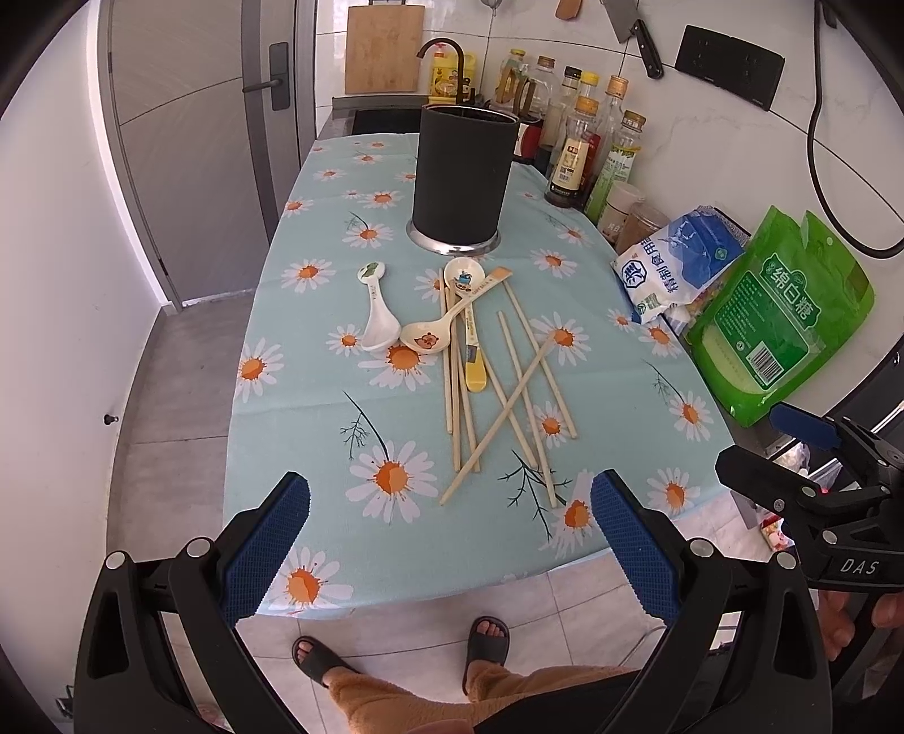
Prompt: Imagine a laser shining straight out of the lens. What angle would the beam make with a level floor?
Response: 52 deg

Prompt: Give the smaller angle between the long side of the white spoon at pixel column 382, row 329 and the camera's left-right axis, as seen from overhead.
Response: 78 deg

